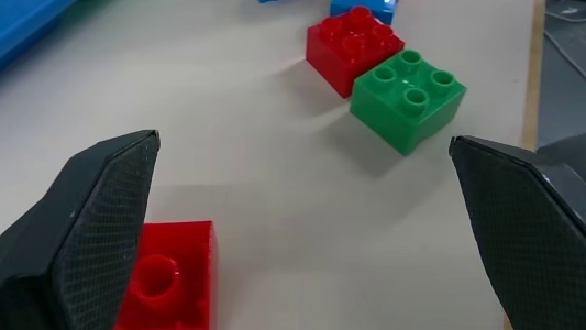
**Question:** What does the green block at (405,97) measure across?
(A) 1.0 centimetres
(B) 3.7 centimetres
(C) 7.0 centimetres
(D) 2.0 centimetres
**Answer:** B

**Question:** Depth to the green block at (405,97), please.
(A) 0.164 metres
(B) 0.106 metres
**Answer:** A

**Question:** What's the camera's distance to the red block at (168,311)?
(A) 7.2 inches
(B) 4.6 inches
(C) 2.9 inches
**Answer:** B

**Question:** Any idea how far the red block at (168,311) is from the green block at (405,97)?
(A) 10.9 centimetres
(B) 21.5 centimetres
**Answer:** A

